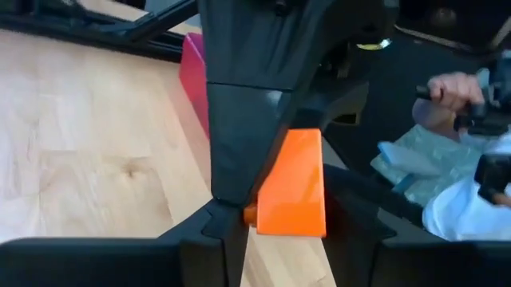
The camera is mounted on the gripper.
If a printer prints this photo starting from its bottom edge, which of the red block at (x=192, y=68) or the orange block at (x=291, y=192) gets printed first?
(A) the orange block (B) the red block
Answer: A
After turning the picture upside down, would the red block at (x=192, y=68) end up nearer the top edge than the orange block at (x=291, y=192)?
(A) no (B) yes
Answer: A
If both were identical tools, which would look larger to this wrist camera, the orange block at (x=291, y=192) or the red block at (x=192, y=68)?
(A) the red block (B) the orange block
Answer: B
To stop the orange block at (x=291, y=192) from being pushed sideways into the red block at (x=192, y=68), which side of the orange block at (x=291, y=192) should a stopper go on, left or right, as the camera sees it?
(A) right (B) left
Answer: B
Which side of the red block at (x=192, y=68), left or right in the camera view, faces away from the orange block at (x=291, y=192)?
(A) right (B) left
Answer: B
